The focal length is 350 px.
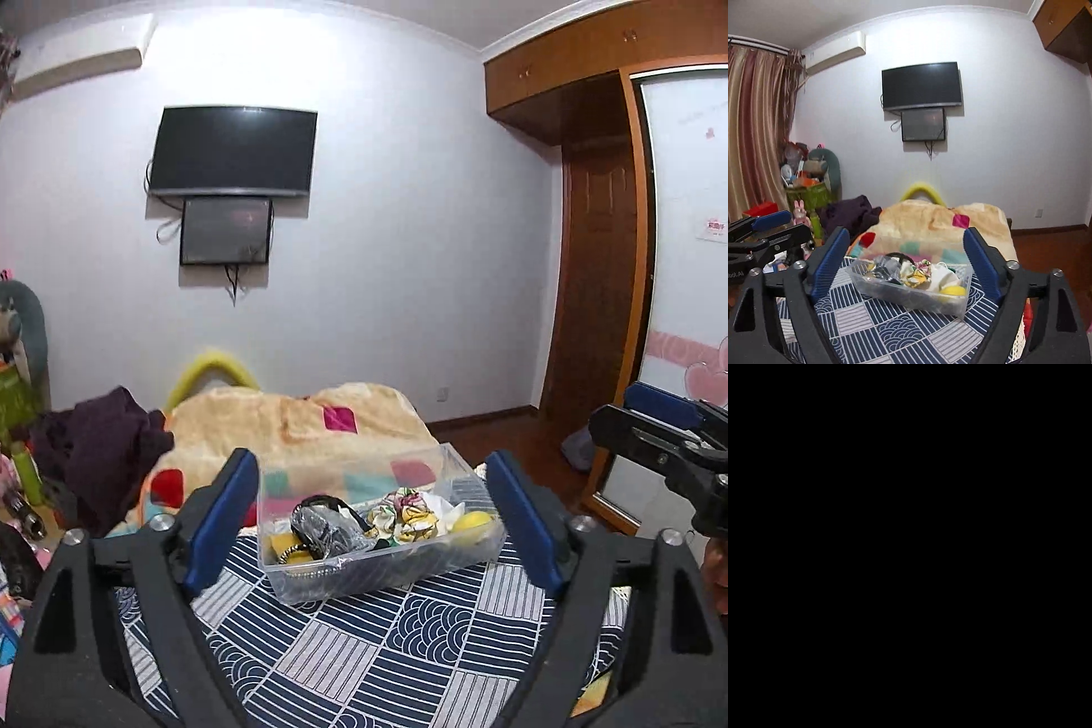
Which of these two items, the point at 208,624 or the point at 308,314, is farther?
the point at 308,314

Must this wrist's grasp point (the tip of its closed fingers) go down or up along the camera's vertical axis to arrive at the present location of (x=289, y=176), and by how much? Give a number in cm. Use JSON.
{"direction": "up", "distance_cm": 85.4}

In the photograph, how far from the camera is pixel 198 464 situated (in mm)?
649

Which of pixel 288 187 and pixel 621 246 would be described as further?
pixel 621 246

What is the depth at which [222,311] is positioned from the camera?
1.444 m

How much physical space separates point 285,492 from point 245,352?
123.3cm

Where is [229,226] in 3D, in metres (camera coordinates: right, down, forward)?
(-0.568, -0.575, 1.288)

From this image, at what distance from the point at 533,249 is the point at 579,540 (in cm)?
236.8

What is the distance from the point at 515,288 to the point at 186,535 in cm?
227.2

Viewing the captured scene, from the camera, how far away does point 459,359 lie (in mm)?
2007

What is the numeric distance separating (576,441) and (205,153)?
2.326 m

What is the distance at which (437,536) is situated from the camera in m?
0.307

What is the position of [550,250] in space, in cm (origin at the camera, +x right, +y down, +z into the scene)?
(131.2, -80.0, 207.8)

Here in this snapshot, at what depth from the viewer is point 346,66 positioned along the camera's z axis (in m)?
1.282

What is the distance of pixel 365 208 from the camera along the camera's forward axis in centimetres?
155.7

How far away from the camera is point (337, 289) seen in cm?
162.1

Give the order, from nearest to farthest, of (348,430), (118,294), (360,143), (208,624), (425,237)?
(208,624), (348,430), (118,294), (360,143), (425,237)

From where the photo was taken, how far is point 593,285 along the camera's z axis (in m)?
1.795

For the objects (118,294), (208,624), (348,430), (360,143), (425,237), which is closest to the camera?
(208,624)

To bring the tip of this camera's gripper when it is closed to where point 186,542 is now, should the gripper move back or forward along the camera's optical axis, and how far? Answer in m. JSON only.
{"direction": "back", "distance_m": 0.055}

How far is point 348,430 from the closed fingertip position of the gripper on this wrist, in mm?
734

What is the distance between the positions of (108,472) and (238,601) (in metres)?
0.453

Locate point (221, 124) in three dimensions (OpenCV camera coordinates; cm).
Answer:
(-63.0, -103.8, 113.3)

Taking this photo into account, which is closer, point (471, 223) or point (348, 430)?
point (348, 430)

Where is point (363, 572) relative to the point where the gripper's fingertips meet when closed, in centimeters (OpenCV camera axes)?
(-0.5, 16.2, 15.2)

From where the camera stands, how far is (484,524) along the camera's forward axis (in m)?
0.301

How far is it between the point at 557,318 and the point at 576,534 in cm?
243.9
